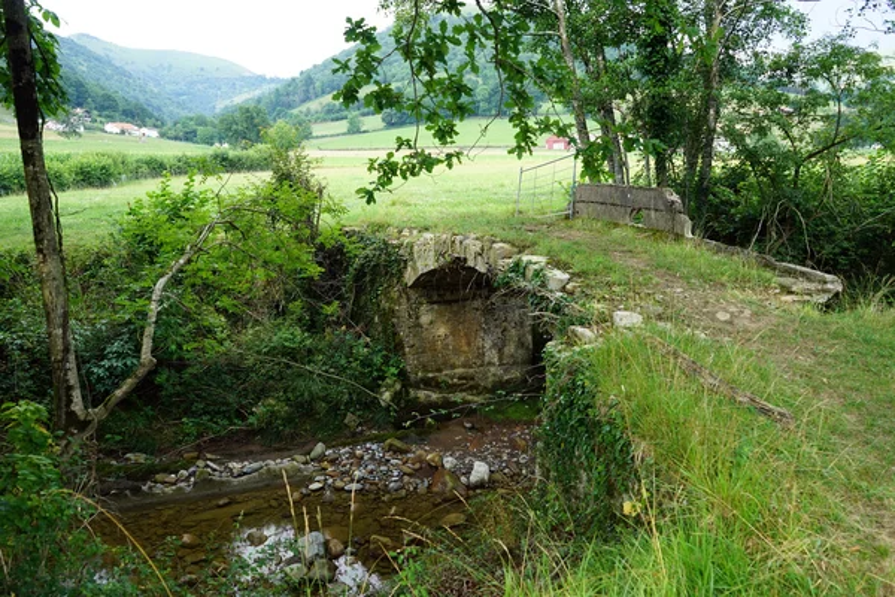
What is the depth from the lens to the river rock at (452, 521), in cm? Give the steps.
Edge pixels: (439, 523), (466, 518)
Physical size across the view ≈ 33.1 cm
Apparent size = √((466 − 439)² + (523 − 518)²) = 27 px
Focal length ≈ 560 px
Depth = focal length × physical size ÷ apparent size = 560 × 33.1 ÷ 27 = 686.5 cm
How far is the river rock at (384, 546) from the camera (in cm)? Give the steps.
Edge pixels: (369, 545), (399, 545)
Physical size across the view ≈ 33.0 cm
Apparent size = 399 − 369 = 30 px
Depth = focal length × physical size ÷ apparent size = 560 × 33.0 ÷ 30 = 616.0 cm
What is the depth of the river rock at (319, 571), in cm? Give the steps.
Edge pixels: (308, 571), (335, 571)
Physical size across the view ≈ 28.1 cm
Apparent size = 335 − 308 = 27 px
Depth = focal length × physical size ÷ apparent size = 560 × 28.1 ÷ 27 = 582.8 cm
